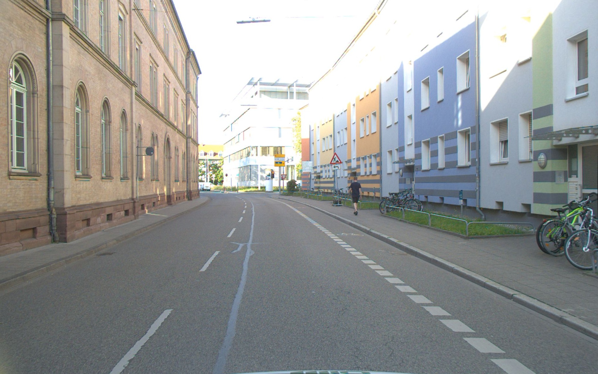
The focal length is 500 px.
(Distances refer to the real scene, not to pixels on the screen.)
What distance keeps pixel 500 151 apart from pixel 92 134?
1346 centimetres

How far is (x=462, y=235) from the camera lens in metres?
13.8

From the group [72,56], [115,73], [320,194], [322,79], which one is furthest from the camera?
[322,79]

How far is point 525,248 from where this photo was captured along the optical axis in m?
11.4

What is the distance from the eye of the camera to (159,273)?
9382 mm

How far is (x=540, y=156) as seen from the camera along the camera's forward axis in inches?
543

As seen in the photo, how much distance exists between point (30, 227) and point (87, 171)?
418 cm

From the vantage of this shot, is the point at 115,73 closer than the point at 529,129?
No

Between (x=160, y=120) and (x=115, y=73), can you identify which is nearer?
(x=115, y=73)

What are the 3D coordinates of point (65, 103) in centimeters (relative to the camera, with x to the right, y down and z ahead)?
(-660, -211, 1390)

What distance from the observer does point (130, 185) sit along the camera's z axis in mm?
22373

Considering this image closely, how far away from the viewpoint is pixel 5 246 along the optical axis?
1122 centimetres

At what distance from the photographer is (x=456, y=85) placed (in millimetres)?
19924

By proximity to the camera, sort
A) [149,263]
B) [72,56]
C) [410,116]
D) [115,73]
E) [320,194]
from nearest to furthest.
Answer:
1. [149,263]
2. [72,56]
3. [115,73]
4. [410,116]
5. [320,194]

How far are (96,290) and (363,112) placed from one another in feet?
103

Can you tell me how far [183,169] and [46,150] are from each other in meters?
33.8

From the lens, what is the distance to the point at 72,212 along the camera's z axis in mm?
14086

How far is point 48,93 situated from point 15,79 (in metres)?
1.22

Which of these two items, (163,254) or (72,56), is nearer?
(163,254)

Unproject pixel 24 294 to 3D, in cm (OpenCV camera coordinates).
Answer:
(-445, 167, 801)

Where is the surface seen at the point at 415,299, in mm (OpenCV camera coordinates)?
(1582, 1551, 7109)

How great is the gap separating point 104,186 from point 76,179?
10.7 feet

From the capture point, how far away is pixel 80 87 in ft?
52.3
